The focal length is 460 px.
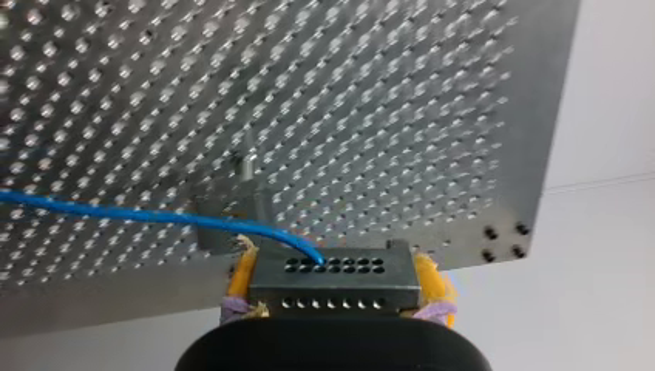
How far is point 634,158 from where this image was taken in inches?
24.79

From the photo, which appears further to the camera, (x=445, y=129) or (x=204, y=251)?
(x=204, y=251)

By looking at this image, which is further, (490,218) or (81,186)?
(490,218)

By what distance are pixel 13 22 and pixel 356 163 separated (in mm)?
241

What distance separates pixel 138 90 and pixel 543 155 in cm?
31.6

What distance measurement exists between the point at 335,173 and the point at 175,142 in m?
0.123

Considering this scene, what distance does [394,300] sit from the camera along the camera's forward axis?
0.114m

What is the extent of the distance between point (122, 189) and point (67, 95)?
7.8cm

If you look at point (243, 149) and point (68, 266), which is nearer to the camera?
point (243, 149)

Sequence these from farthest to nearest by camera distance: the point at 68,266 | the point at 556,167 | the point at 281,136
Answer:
the point at 556,167, the point at 68,266, the point at 281,136

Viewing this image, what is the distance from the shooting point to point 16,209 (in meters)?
0.354

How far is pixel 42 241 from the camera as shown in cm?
37.4

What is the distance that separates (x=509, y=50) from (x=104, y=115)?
11.20 inches

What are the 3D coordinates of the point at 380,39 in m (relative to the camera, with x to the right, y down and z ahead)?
(0.034, -0.107, 0.313)

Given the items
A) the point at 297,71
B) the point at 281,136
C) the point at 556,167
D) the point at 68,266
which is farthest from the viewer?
the point at 556,167

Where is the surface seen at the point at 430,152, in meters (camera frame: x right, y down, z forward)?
(0.080, -0.037, 0.370)

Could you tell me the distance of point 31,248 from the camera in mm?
376

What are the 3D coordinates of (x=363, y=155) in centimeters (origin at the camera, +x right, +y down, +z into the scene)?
(2.7, -3.4, 36.4)

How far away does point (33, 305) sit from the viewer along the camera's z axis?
409mm

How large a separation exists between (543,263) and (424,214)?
10.58 inches

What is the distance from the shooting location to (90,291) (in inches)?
16.07

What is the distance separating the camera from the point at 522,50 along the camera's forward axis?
13.03 inches

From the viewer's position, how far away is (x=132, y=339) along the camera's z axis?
1.496ft
